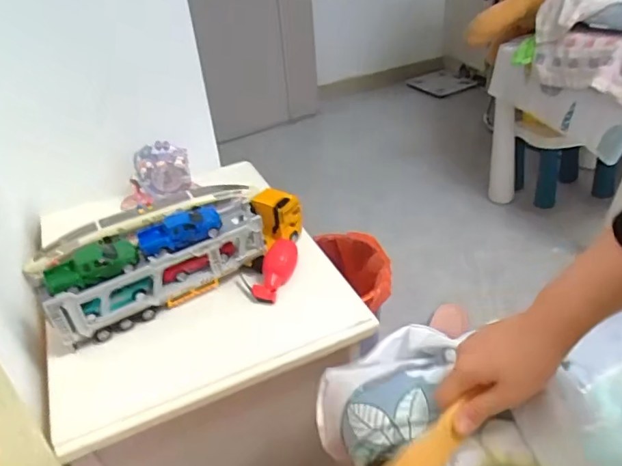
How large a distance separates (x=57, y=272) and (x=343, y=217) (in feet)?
5.477

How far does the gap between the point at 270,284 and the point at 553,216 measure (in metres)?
1.369

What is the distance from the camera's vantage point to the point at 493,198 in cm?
179.3

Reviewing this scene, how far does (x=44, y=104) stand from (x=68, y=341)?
1.921 feet

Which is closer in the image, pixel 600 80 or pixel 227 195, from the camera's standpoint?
pixel 227 195

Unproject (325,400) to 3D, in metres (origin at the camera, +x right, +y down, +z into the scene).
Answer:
(0.016, 0.197, 0.601)

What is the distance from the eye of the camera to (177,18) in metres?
0.876

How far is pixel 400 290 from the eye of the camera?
1.552 metres

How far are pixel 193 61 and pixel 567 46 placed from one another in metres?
0.941

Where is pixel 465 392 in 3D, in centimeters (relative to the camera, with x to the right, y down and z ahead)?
(14.3, 14.7, 47.3)

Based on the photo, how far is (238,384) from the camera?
1.991ft

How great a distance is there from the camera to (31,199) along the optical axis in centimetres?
111.7

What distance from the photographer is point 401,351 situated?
0.635m

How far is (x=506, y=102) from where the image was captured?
1.605 metres

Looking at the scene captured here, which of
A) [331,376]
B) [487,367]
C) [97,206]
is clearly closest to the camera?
[487,367]

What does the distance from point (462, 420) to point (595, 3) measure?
3.940 ft

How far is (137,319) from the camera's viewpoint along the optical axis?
2.203 feet

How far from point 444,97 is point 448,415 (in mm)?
2579

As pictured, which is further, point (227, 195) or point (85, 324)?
point (227, 195)

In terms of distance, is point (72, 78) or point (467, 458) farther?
point (72, 78)

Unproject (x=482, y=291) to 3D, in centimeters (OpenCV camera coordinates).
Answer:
(52.4, 17.9, 157.0)

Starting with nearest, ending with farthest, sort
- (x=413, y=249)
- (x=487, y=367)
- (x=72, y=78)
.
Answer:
(x=487, y=367), (x=72, y=78), (x=413, y=249)

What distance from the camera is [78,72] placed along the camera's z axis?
3.173 feet
